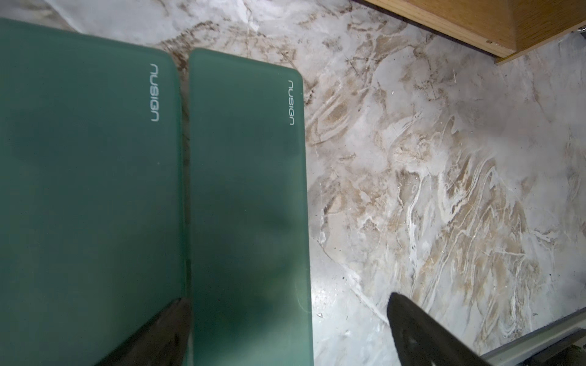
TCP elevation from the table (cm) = 5.2
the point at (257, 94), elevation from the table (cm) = 2.5
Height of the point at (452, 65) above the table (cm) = 0.0
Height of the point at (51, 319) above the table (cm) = 2.8
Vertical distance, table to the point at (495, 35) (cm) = 2.2
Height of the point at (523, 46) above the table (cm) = 2.7
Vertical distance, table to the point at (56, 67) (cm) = 2.5
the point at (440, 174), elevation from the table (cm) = 0.0
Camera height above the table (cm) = 14.2
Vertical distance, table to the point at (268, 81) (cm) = 2.5
